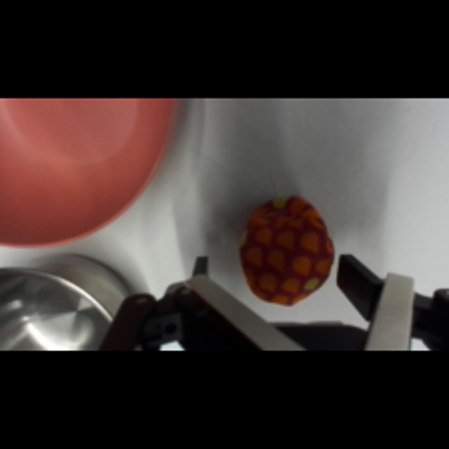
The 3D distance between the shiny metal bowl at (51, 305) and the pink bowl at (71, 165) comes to 5 inches.
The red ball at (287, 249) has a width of 2 inches.
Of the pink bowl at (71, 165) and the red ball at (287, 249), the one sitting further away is the pink bowl.
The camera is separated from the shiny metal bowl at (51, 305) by 8 inches.
